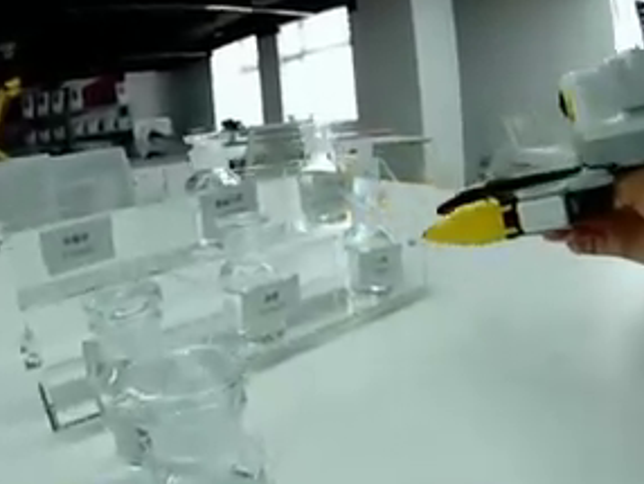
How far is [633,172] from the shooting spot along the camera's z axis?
26.3 cm

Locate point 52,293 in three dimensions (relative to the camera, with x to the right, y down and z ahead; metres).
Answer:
(-0.171, 0.032, 0.268)

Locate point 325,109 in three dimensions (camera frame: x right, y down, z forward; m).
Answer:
(0.057, -1.531, 5.357)

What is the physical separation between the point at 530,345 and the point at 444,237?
0.335 ft

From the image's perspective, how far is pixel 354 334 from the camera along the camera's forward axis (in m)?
0.355

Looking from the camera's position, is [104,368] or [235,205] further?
[235,205]

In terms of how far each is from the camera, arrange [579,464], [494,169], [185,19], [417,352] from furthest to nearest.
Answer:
[185,19] → [494,169] → [417,352] → [579,464]

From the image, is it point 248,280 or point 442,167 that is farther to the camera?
point 442,167

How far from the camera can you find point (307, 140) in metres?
0.438

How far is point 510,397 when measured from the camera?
0.257m

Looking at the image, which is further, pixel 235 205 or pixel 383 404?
pixel 235 205

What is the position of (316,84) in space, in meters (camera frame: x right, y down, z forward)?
(-0.039, -1.844, 5.372)

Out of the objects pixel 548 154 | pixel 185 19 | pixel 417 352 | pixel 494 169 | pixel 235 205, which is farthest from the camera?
pixel 185 19

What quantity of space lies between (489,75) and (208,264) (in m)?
5.178

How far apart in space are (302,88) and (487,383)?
555.4 centimetres

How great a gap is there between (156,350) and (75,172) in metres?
0.995

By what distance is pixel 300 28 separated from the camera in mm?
5313

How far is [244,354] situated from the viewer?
316 mm

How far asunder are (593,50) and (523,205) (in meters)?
4.789

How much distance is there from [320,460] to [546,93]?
16.440ft

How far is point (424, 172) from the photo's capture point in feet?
13.327

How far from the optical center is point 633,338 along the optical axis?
307 millimetres

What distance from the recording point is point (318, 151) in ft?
1.432
